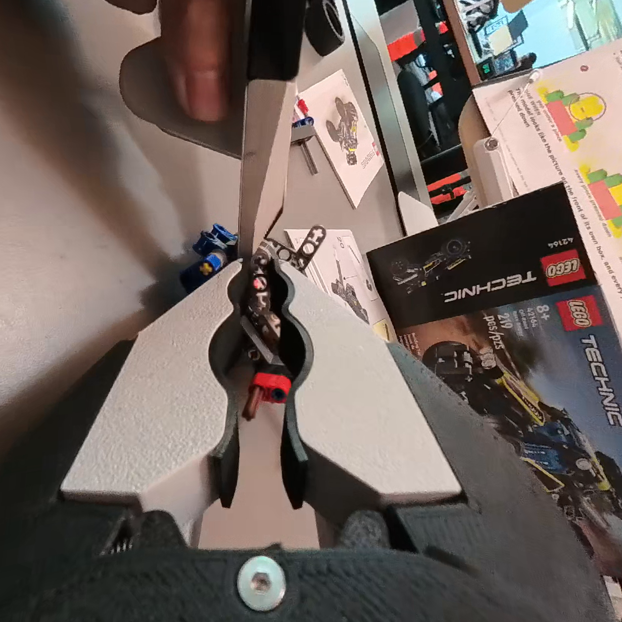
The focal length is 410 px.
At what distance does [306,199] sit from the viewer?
0.292 m

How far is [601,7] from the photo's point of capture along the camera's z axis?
4915 mm

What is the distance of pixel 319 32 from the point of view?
37.1 cm

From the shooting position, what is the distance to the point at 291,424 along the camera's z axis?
0.075m

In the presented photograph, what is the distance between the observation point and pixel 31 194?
12.2cm

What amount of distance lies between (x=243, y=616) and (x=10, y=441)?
93 millimetres

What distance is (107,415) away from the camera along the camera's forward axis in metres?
0.072

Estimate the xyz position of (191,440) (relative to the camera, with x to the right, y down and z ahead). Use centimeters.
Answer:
(-2.2, 2.3, 7.0)

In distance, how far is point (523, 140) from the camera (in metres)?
0.406

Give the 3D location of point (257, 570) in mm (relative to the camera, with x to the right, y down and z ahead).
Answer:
(-7, 33, 52)

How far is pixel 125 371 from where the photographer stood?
0.268 ft

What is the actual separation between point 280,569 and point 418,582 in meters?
0.017

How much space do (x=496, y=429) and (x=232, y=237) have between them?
25.0 cm

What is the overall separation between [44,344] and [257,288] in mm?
72

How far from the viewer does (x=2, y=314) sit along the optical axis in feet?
0.353

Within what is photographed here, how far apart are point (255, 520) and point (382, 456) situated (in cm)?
12.6

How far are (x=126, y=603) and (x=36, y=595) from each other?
0.036 feet

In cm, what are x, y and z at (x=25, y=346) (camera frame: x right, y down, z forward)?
(-8.5, 1.1, 11.1)
